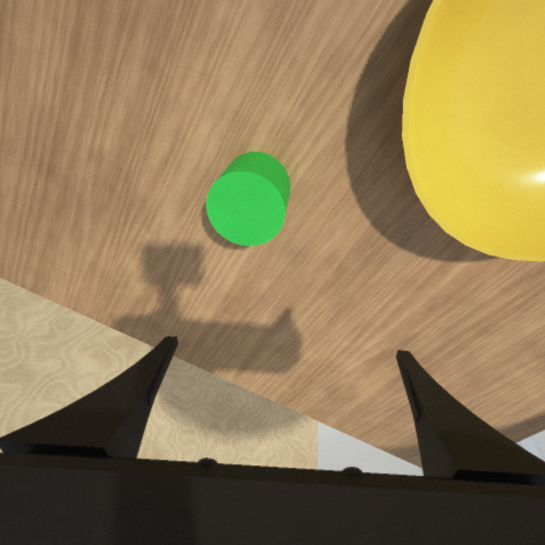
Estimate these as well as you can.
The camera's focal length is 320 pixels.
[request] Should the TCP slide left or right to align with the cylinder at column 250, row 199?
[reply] I'm going with left.
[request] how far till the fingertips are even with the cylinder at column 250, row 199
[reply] The cylinder at column 250, row 199: 8.5 centimetres.
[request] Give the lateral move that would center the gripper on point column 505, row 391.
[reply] 21.6 centimetres to the right, roughly.
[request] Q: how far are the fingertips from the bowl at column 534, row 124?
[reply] It measures 19.6 centimetres.
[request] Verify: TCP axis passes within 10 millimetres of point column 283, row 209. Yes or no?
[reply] No.
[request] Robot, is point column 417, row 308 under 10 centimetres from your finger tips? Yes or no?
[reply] No.
